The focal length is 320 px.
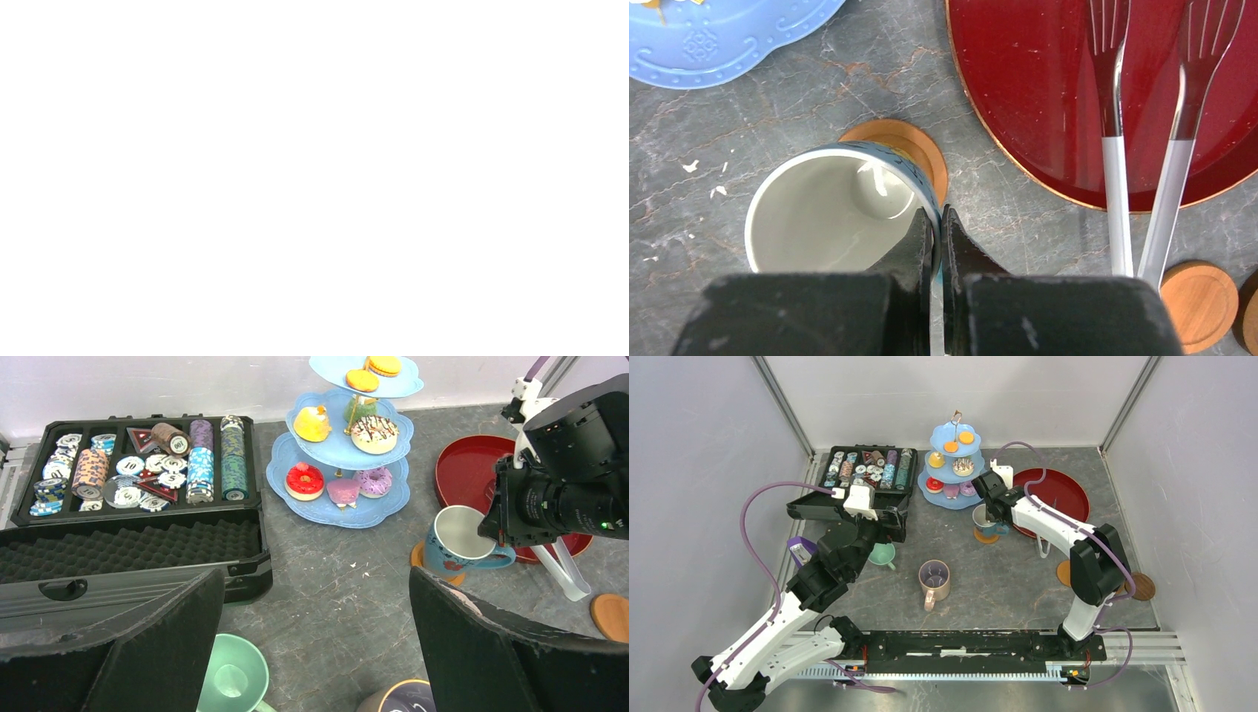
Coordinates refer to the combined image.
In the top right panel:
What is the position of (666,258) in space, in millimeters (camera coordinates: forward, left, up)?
(235, 204, -58)

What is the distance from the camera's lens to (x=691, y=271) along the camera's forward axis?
9.41 inches

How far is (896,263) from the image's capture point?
0.084m

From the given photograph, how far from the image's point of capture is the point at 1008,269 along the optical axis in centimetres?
26.7

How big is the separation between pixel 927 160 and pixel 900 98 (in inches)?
1.92

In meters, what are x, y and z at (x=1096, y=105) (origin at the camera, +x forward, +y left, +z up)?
(0.245, -0.119, 0.056)

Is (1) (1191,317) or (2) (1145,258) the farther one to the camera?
(1) (1191,317)

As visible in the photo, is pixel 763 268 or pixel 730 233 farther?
pixel 730 233

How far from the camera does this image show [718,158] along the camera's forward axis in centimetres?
22.6

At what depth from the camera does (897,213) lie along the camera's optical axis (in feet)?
0.670

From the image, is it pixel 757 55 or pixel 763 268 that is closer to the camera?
pixel 763 268

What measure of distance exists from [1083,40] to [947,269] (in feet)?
0.731

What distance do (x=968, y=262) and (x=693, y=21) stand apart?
0.769 feet

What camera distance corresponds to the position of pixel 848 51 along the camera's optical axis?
22.2cm

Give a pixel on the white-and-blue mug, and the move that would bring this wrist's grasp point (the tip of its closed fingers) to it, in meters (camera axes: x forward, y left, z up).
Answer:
(821, 215), offset (0.020, 0.062, -0.003)

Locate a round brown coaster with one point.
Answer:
(907, 145)

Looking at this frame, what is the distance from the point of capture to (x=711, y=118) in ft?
0.723

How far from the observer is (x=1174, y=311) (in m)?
0.287

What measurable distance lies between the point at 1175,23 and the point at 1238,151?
0.388 ft
